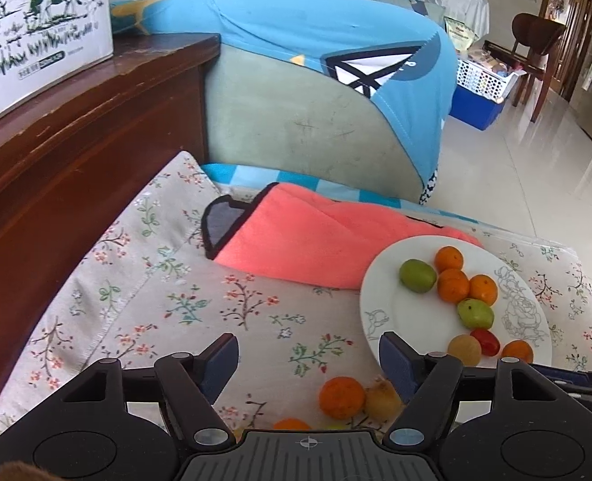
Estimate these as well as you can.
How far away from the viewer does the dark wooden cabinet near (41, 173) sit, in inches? about 8.0 inches
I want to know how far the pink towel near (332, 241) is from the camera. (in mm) about 316 millimeters
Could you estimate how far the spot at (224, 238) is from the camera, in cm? about 29.7 centimeters
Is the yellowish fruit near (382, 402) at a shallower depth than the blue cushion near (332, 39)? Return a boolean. true
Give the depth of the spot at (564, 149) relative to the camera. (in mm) about 1632 millimeters
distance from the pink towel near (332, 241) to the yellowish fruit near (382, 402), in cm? about 15.8 centimeters
